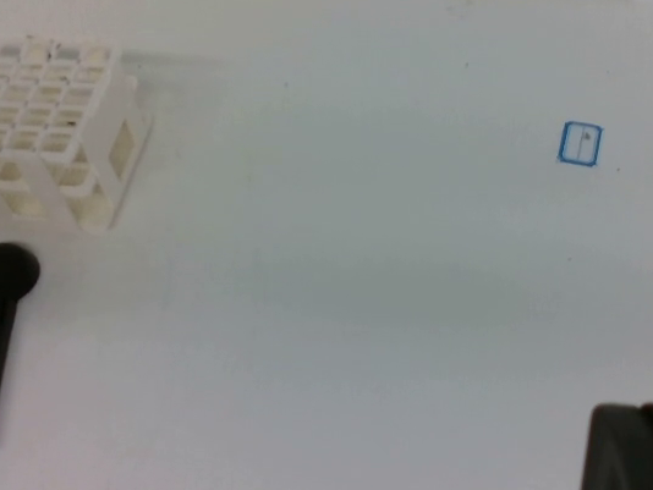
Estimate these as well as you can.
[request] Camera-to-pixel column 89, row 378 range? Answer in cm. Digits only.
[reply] 43.5
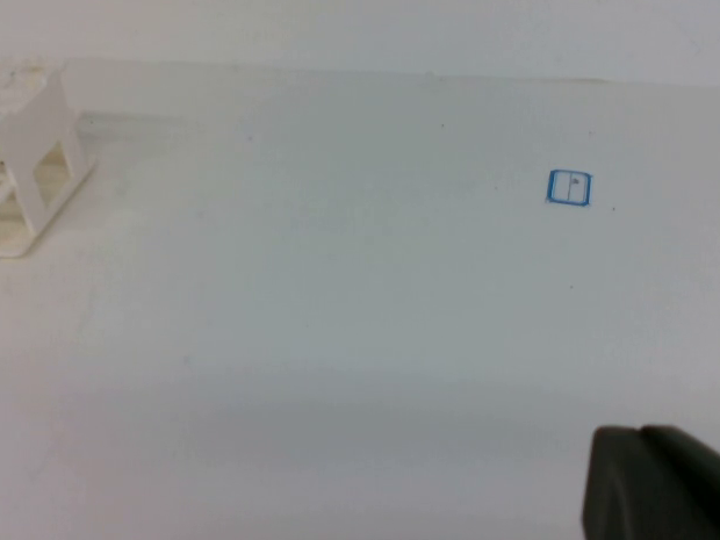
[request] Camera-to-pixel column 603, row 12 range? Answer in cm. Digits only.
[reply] 55.6
